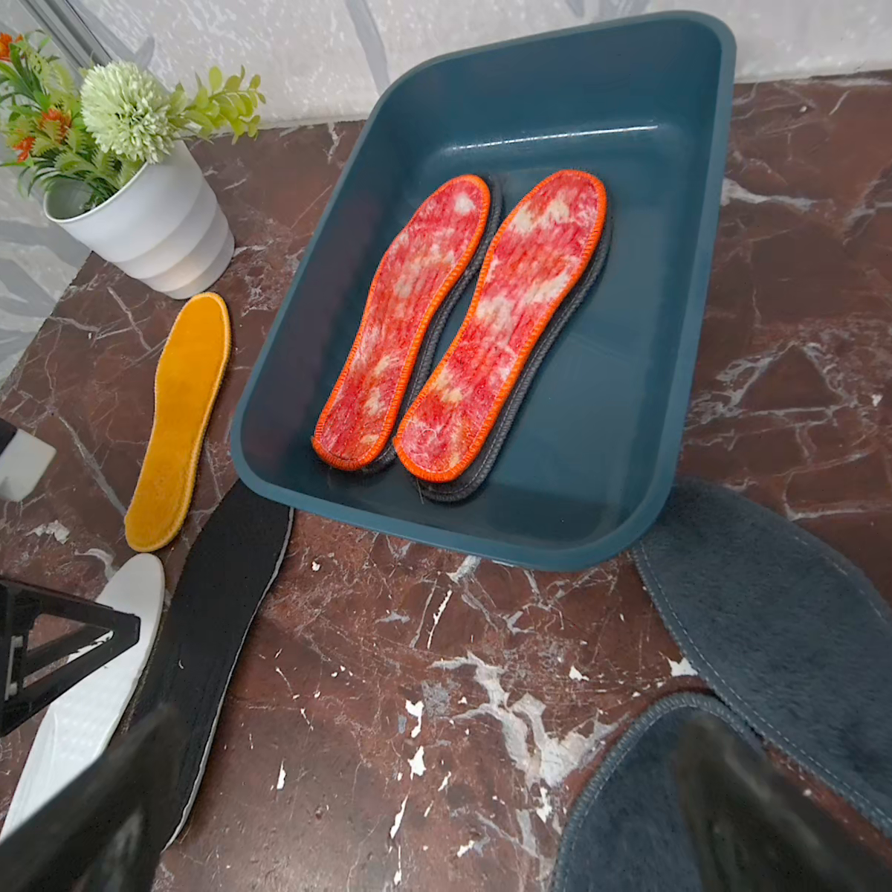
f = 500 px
Tell me the sideways offset of the insole at <198, 342> relative to the end effector. (in millimeters) left: 209
Advance the TCP 970 millimetres along its approach direction: would it remain short of the insole at <198, 342>? No
